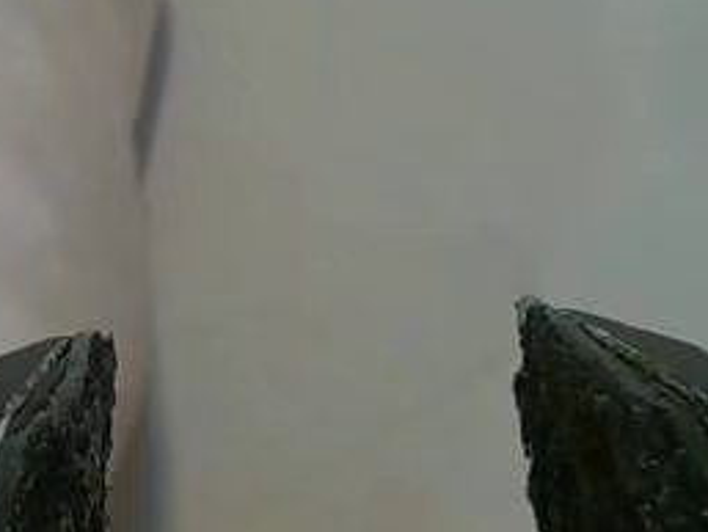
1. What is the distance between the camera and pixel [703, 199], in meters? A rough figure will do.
0.23
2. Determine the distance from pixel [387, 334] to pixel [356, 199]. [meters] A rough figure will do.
0.04
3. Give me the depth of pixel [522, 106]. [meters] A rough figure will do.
0.26
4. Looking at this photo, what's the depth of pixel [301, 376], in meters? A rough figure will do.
0.22
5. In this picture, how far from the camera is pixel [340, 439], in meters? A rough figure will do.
0.21
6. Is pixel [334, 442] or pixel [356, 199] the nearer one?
pixel [334, 442]
